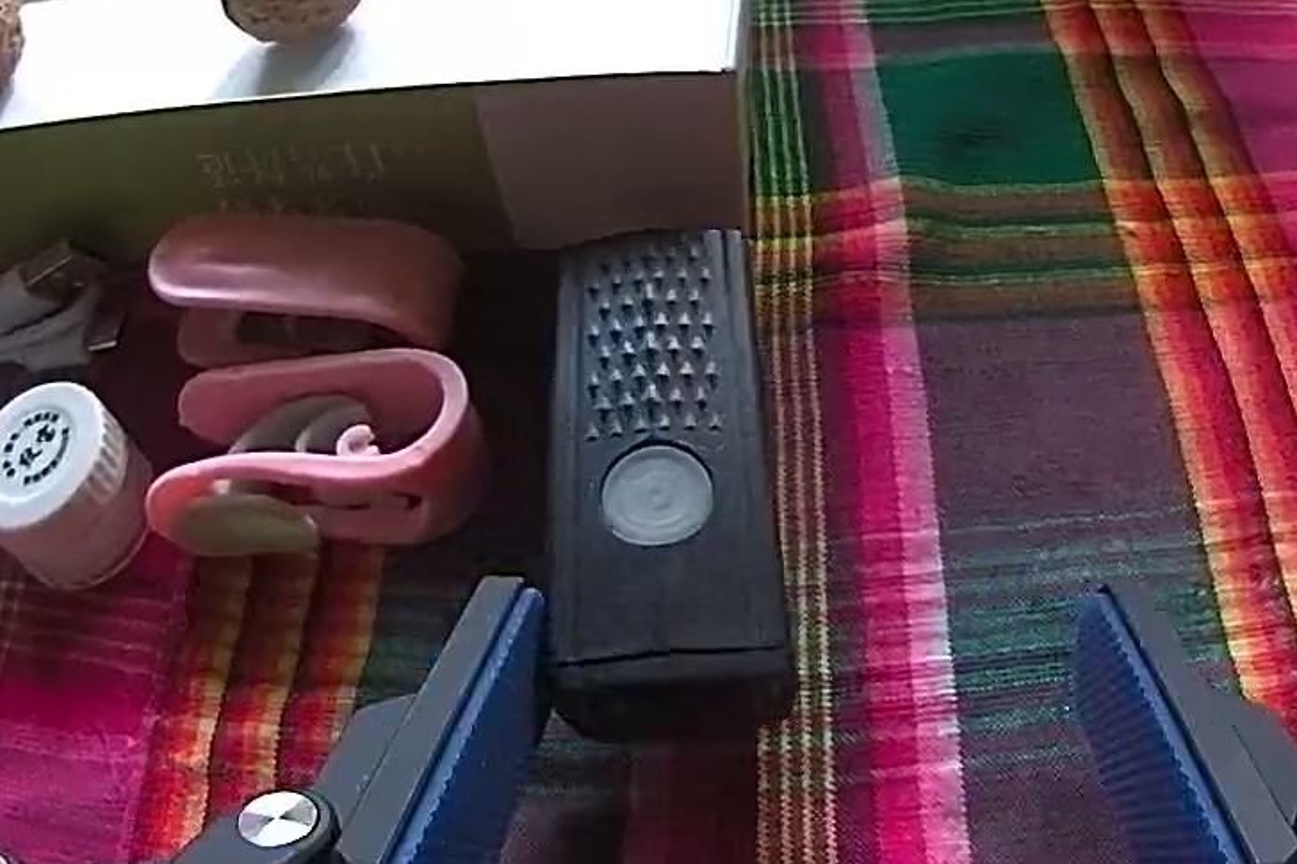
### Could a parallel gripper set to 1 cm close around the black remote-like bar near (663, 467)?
no

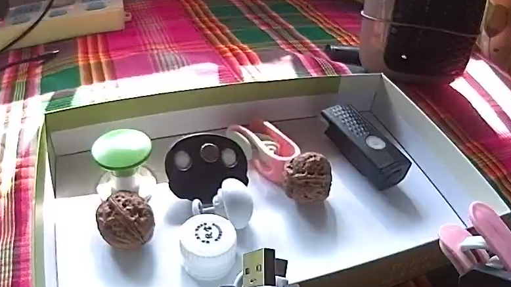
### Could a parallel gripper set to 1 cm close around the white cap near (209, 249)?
no

